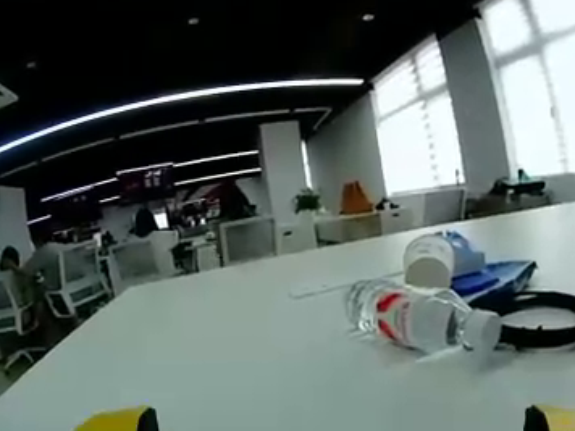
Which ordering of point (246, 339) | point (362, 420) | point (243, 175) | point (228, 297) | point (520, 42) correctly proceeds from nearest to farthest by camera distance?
point (362, 420) → point (246, 339) → point (228, 297) → point (520, 42) → point (243, 175)

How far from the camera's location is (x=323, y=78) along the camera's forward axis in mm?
5102

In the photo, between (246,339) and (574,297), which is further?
(246,339)

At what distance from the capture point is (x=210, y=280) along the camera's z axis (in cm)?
97.9

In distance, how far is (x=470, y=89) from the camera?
3.414 metres

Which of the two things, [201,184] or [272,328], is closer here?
[272,328]

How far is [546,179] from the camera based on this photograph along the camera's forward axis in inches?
94.92

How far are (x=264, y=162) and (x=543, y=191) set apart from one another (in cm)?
440.0

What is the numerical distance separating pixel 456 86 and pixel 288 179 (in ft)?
10.555

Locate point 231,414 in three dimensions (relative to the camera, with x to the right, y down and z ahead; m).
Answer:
(-0.053, 0.161, 0.247)

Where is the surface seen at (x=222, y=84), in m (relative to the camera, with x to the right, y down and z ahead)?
(-0.988, -1.869, 4.607)

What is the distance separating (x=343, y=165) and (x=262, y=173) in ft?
5.062

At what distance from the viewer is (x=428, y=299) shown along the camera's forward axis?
282 mm

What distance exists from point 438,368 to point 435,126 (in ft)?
15.374

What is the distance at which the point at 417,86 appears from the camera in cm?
455.8

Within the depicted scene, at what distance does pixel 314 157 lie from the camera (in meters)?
6.731

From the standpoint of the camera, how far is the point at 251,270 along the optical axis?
103.4 centimetres

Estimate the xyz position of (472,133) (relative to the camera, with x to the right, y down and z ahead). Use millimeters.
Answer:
(2127, -1033, 3531)

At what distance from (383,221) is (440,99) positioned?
1922mm

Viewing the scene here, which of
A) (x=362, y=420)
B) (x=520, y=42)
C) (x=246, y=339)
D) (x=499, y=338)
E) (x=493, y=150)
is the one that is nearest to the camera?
(x=362, y=420)

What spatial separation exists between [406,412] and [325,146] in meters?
6.630

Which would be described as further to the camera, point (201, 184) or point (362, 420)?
point (201, 184)

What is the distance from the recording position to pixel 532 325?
26.6 centimetres
